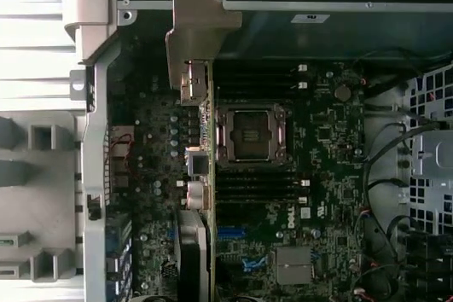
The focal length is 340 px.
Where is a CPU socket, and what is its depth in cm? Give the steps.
Location: (251, 130)
Edge pixels: (253, 105), (253, 164)
Size in the image = 164 - 105 = 59 px
True size: about 7.1 cm
Depth = focal length * true size / size in the image = 340 * 7.1 / 59 = 40.9 cm
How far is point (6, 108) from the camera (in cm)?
41.7
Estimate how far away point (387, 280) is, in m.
0.40
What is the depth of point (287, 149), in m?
0.41
